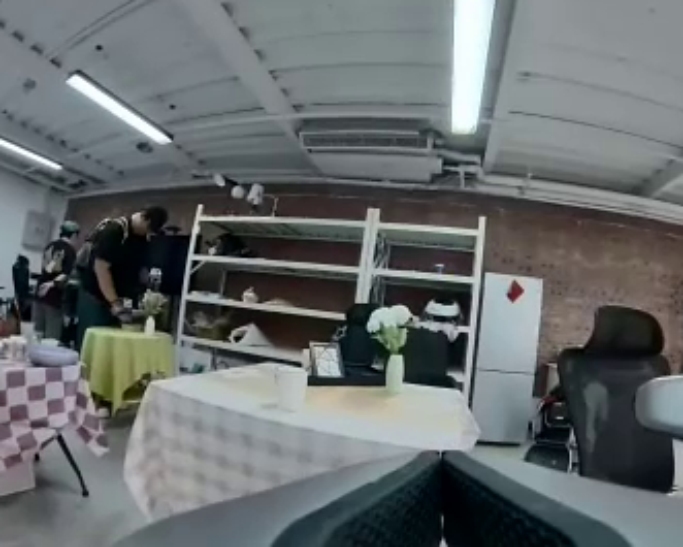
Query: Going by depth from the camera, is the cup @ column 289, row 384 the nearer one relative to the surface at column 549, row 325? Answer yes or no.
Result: yes
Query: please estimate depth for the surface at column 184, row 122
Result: ~3.4 m
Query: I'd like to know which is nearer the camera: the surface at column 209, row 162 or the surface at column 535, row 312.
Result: the surface at column 535, row 312
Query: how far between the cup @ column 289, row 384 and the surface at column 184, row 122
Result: ~3.7 m
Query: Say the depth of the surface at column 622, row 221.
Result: ~2.5 m
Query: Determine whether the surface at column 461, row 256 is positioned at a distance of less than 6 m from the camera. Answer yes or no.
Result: yes
